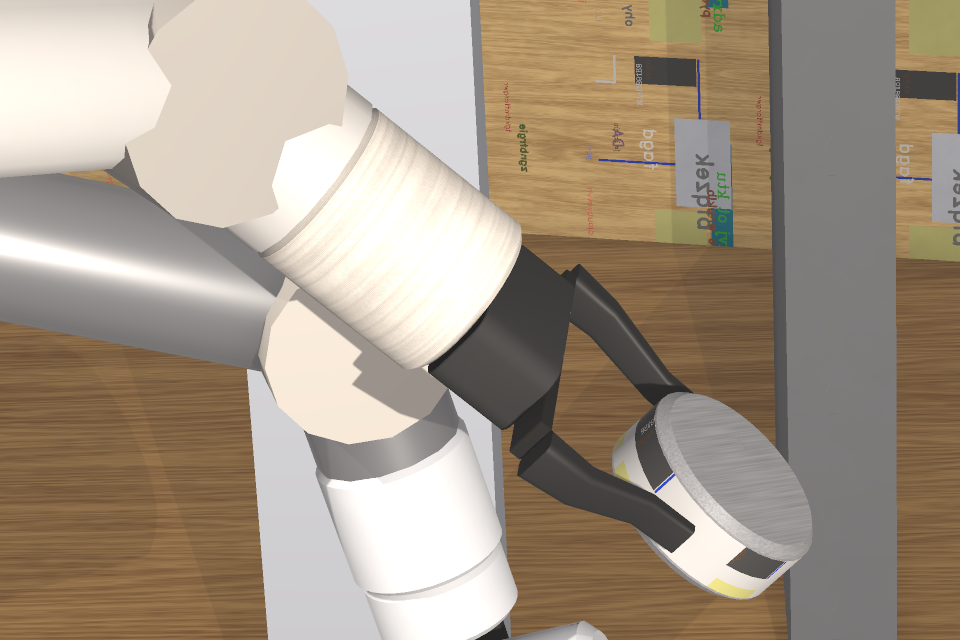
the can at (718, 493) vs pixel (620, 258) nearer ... the can at (718, 493)
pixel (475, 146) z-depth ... 10.3 feet
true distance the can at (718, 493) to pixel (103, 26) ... 1.0 feet
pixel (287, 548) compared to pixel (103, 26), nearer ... pixel (103, 26)
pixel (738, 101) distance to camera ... 14.4 feet
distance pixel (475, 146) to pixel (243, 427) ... 3.3 feet
